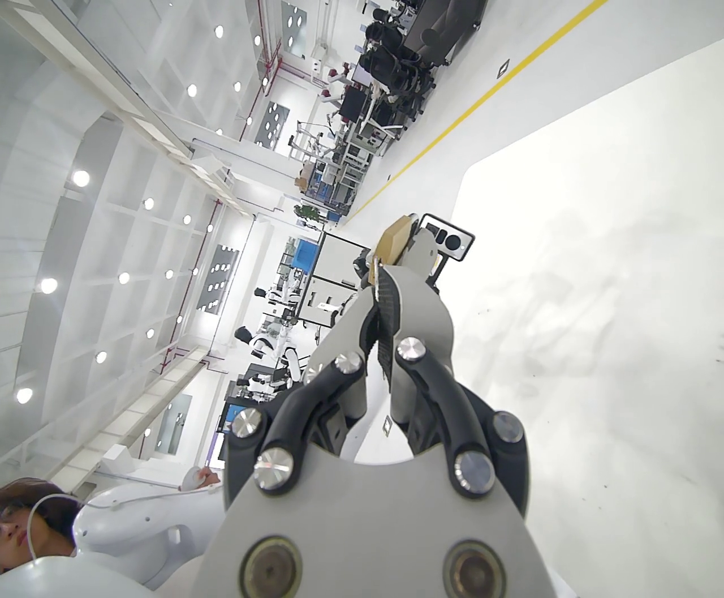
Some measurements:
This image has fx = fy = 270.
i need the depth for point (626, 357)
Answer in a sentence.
The camera is 26.2cm from point (626, 357).

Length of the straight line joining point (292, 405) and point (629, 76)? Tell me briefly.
About 177.3cm apart.

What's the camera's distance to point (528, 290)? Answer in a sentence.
Point (528, 290) sits about 40.9cm away.

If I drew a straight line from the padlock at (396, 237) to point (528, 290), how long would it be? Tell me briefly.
Around 31.6cm.

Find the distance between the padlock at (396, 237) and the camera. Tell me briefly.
Estimated at 18.8cm.

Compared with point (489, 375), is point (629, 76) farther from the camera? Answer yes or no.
Yes.

